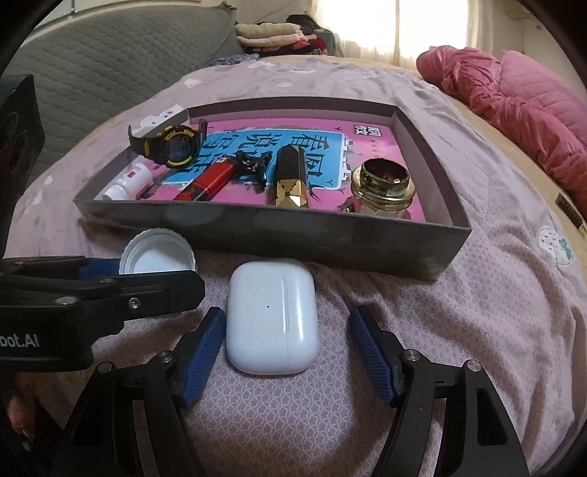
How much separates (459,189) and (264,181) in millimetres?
173

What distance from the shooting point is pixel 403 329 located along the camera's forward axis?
9.7 cm

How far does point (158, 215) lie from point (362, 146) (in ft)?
0.62

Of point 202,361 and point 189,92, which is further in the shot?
point 189,92

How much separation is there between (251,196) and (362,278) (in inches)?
3.63

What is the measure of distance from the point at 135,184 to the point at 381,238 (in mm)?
191

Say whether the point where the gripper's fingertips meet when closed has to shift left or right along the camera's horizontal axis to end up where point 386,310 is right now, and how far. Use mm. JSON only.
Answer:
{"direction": "right", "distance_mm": 47}

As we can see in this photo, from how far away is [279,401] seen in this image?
0.08 meters

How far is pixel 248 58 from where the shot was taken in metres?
1.05

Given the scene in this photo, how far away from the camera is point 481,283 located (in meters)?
0.10

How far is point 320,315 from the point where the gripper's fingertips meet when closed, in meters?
0.03

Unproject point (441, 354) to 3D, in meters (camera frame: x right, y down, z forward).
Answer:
(0.074, 0.051, 0.085)

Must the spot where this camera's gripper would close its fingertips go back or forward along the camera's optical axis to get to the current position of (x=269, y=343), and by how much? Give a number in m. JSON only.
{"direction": "back", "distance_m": 0.040}

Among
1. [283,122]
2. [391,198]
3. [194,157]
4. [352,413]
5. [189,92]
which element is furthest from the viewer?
[189,92]

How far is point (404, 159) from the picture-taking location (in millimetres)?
182

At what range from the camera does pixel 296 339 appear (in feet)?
0.30

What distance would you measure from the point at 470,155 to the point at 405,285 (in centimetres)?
25.4

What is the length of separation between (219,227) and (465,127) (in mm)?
438

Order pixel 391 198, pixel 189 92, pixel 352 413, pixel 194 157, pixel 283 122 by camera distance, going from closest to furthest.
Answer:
1. pixel 352 413
2. pixel 391 198
3. pixel 194 157
4. pixel 283 122
5. pixel 189 92

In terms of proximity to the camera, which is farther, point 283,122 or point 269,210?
point 283,122

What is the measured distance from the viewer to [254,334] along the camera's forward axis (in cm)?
9.2

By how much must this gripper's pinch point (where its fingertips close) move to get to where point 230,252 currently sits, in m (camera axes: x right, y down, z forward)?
(-0.036, -0.036, 0.003)

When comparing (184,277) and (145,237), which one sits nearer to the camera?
(184,277)

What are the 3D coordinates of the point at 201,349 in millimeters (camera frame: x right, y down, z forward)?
(-35, 39, 80)

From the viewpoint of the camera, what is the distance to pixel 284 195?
0.12 meters

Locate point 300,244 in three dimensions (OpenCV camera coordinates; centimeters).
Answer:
(0.6, -0.4, 11.3)

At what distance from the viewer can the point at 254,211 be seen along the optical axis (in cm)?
10.1
